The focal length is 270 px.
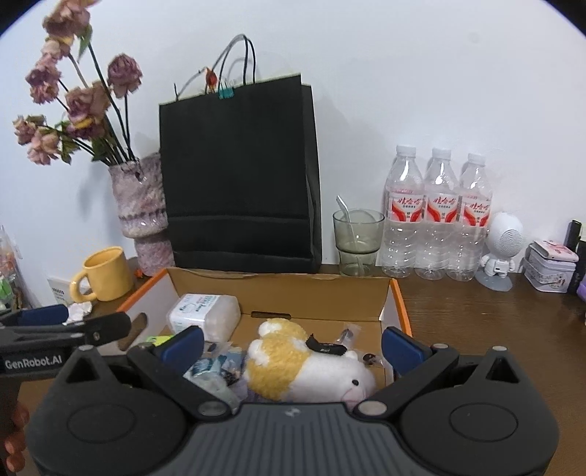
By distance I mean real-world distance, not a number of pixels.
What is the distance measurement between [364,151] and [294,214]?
0.578 ft

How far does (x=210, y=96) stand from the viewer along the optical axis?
0.341 m

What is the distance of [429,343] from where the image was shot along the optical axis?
31.0 cm

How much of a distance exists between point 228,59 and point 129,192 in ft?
0.995

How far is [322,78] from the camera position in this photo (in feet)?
1.237

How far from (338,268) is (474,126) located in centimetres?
36.7

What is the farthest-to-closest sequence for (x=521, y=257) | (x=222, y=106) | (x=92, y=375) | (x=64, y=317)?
1. (x=521, y=257)
2. (x=222, y=106)
3. (x=64, y=317)
4. (x=92, y=375)

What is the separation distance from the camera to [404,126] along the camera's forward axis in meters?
0.385

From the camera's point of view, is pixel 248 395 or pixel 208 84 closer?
pixel 248 395

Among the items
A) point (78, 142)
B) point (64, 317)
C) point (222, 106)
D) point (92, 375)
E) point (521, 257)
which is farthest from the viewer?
point (521, 257)

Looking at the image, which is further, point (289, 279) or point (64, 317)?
point (289, 279)

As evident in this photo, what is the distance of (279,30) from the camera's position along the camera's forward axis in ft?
1.124

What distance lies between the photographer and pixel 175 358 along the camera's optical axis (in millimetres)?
99

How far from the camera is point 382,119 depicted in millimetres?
389

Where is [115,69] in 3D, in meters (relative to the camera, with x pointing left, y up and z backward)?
(0.263, 0.287, -0.259)

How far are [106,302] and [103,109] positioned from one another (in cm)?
35.1

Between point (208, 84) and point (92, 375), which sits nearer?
point (92, 375)

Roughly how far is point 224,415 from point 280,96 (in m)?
0.358

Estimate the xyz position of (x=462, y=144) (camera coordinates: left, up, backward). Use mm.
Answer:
(-289, 206, -370)

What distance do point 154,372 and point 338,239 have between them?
1.300ft

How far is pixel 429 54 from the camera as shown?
0.309m

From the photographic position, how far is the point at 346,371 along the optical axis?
222 mm

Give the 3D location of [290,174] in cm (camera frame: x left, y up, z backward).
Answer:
(0.4, 12.0, -35.1)
